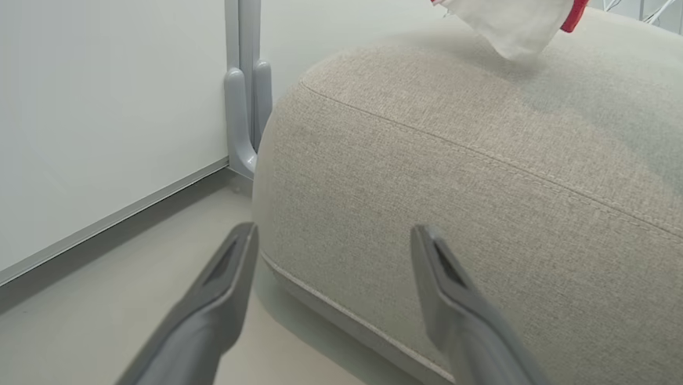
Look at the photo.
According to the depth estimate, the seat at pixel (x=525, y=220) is 28.7 cm from the camera.
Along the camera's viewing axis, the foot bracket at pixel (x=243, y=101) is 67.2 cm out.
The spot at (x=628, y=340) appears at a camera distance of 26.9 cm.
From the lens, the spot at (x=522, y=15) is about 33.6 cm away.
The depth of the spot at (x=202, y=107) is 62.0 cm.
